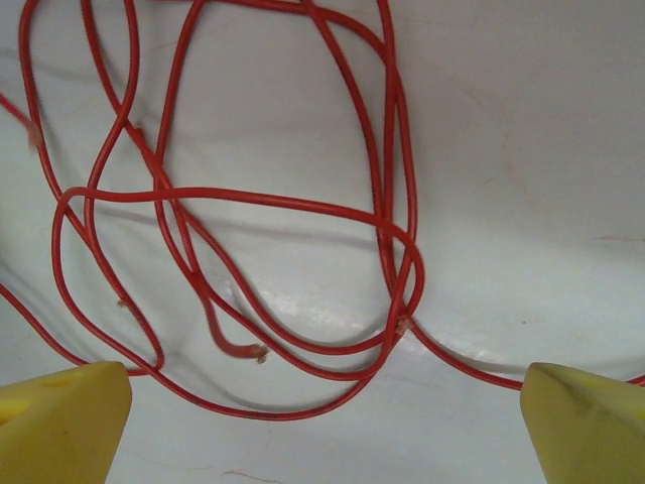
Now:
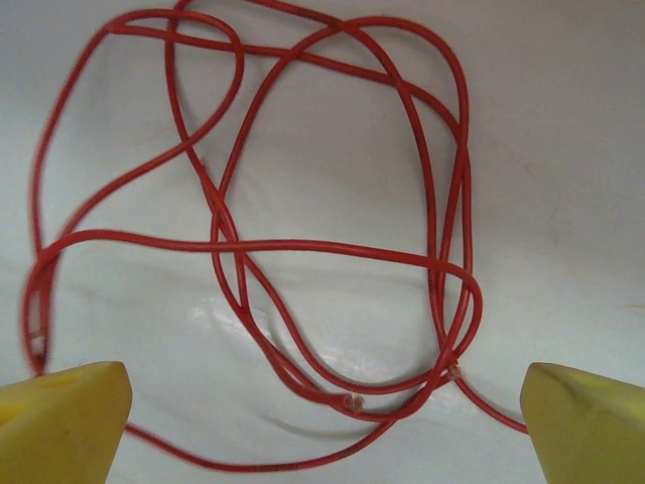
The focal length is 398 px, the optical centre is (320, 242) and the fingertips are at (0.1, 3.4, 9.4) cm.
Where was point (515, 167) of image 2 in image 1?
[456, 92]
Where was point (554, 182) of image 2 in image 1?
[502, 104]
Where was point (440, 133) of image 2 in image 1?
[369, 62]
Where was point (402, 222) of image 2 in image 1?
[343, 166]
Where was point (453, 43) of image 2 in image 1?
out of view
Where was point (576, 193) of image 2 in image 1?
[528, 115]
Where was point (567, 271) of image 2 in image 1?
[526, 205]
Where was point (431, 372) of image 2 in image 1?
[386, 331]
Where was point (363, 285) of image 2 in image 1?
[310, 241]
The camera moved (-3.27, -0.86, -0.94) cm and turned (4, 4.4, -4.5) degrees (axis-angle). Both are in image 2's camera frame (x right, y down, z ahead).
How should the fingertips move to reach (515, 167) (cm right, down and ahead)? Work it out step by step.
Same point in image 1: (456, 92)
Lens distortion: small
Corrected for the turn = (456, 92) rotated by (-4, -4.4, 4.5) degrees = (430, 135)
Disparity in x = 430 − 515 = -85 px
Pixels from centre = 430 − 320 = 110 px
Depth = (focal length × move right − pixels from centre × move ahead) / disparity = (398 × (-3.27) − 110 × (-0.94)) / (-85) = (-1301.46 − (-103.4)) / (-85) = -1198.06 / (-85) = 14.1 cm
Right of the camera = (x − centre x) × depth / focal length = (515 − 320) × 14.1 / 398 = 6.9 cm
Down from the camera = (y − centre y) × depth / focal length = (167 − 242) × 14.1 / 398 = -2.7 cm
Offset = (right, down, depth) − fingertips = (6.9, -2.7, 14.1) − (0.1, 3.4, 9.4) = (6.8, -6.1, 4.7) cm
Between the fingers? no
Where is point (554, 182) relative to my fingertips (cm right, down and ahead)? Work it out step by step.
Same point in image 1: (502, 104)
Lens distortion: small
Corrected for the turn = (502, 104) rotated by (-4, -4.4, 4.5) degrees = (472, 151)
Disparity in x = 472 − 554 = -82 px
Pixels from centre = 472 − 320 = 152 px
Depth = (focal length × move right − pixels from centre × move ahead) / disparity = (398 × (-3.27) − 152 × (-0.94)) / (-82) = (-1301.46 − (-142.88)) / (-82) = -1158.58 / (-82) = 14.1 cm
Right of the camera = (x − centre x) × depth / focal length = (554 − 320) × 14.1 / 398 = 8.3 cm
Down from the camera = (y − centre y) × depth / focal length = (182 − 242) × 14.1 / 398 = -2.1 cm
Offset = (right, down, depth) − fingertips = (8.3, -2.1, 14.1) − (0.1, 3.4, 9.4) = (8.2, -5.5, 4.7) cm
Between the fingers? no
